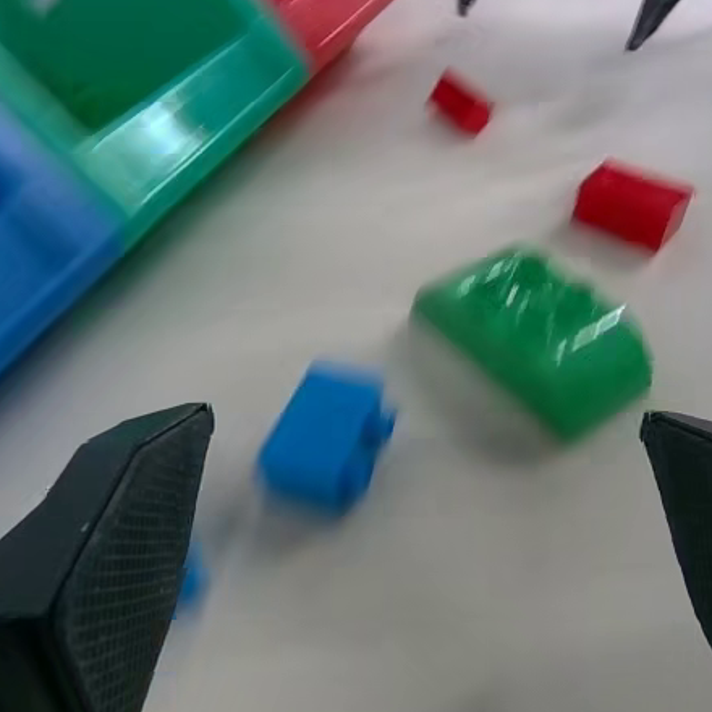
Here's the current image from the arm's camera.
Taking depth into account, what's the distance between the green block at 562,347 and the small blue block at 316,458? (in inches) Roughly 2.7 inches in a straight line.
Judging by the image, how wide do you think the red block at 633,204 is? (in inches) Somewhere near 1.3 inches.
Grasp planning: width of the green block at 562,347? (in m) 0.035 meters wide.
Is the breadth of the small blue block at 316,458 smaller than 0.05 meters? yes
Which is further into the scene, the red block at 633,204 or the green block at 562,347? Looks like the red block.
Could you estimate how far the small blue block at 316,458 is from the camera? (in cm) Roughly 14.1 centimeters from the viewpoint.
